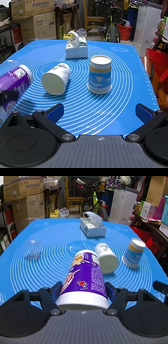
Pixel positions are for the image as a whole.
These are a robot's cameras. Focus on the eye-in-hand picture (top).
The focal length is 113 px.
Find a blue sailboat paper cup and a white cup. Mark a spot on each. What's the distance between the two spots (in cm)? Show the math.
Blue sailboat paper cup: at (99, 75), depth ≈ 26.5 cm
White cup: at (56, 78), depth ≈ 24.9 cm
Offset in the image plane ≈ 10.3 cm
Depth offset = 26.5 - 24.9 = 1.6 cm
Straight-line distance = √(offset in the image plane² + depth offset²) = √(10.3² + 1.6²) = 10.4 cm
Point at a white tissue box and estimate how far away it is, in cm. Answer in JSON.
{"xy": [76, 48], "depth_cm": 41.9}
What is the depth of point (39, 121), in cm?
7.0
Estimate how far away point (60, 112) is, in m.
0.121
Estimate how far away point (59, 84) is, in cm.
25.5
